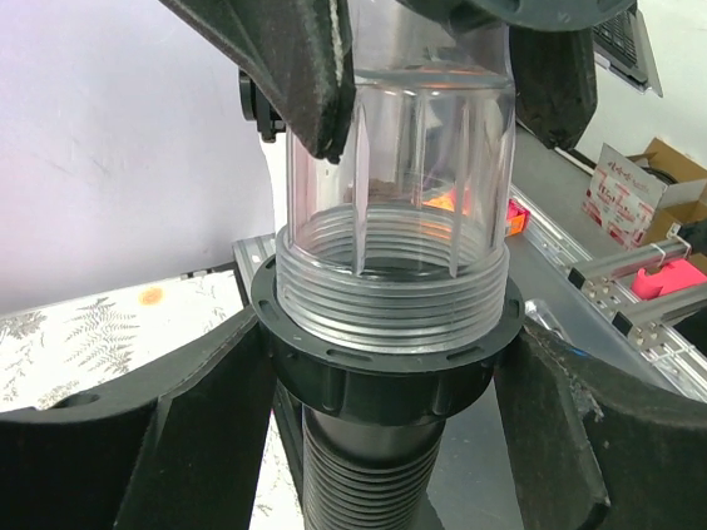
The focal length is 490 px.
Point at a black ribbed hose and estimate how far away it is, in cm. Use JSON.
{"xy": [366, 471], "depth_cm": 12.9}
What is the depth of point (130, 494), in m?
0.064
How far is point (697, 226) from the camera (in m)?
0.897
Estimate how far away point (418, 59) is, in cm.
9.0
